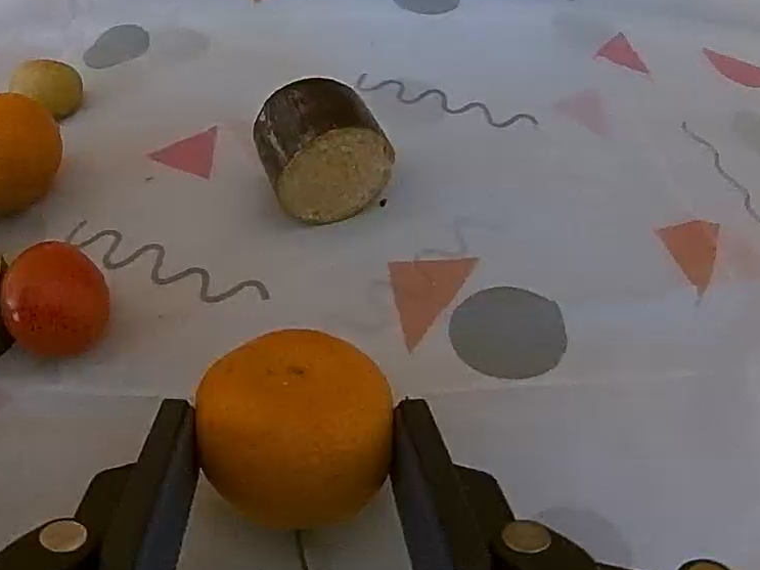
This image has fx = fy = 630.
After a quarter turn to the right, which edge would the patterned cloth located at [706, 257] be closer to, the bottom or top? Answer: bottom
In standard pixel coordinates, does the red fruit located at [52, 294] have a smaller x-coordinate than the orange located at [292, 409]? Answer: yes
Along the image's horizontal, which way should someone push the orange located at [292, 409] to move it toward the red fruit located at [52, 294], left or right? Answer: left
